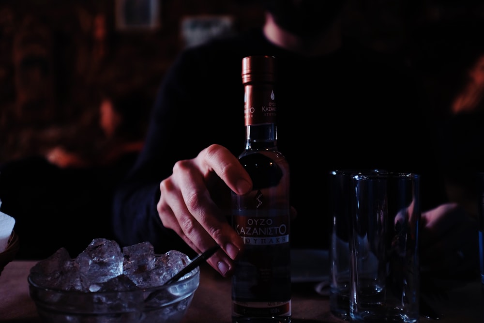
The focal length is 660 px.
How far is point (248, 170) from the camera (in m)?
0.548
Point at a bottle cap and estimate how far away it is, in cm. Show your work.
Position in the image: (258, 69)
Endpoints: (242, 70), (275, 67)
Size in the image = √((275 − 242)² + (70 − 67)²) = 33 px
True size ≈ 2.6 cm
Depth = focal length × true size ÷ size in the image = 660 × 2.6 ÷ 33 = 52.0 cm
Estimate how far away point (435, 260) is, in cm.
71.0
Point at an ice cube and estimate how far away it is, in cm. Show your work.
Position in the image: (99, 262)
Endpoints: (81, 283), (117, 242)
Size in the image = √((117 − 81)² + (283 − 242)²) = 55 px
True size ≈ 4.2 cm
Depth = focal length × true size ÷ size in the image = 660 × 4.2 ÷ 55 = 50.4 cm
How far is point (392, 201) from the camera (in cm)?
51.7
